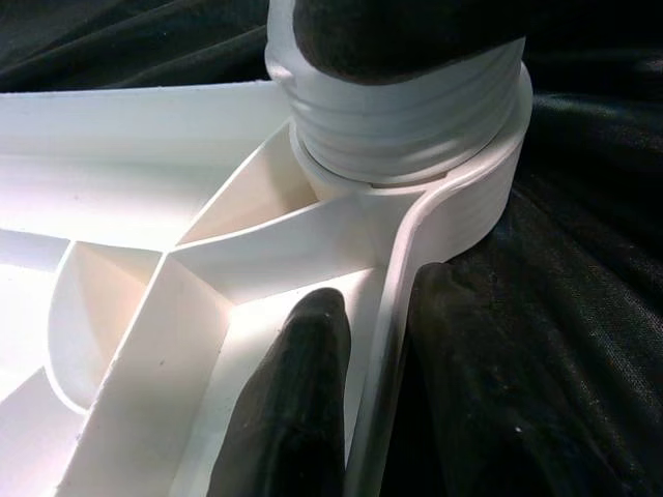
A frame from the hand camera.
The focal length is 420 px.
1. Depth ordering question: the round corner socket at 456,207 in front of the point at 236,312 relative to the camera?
yep
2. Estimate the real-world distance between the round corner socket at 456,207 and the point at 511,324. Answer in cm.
about 3.6 cm
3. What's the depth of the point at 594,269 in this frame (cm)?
about 10.7 cm
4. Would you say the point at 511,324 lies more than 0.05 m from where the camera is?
yep
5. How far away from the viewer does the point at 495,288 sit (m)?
about 0.115 m
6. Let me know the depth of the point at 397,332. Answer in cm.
about 8.2 cm
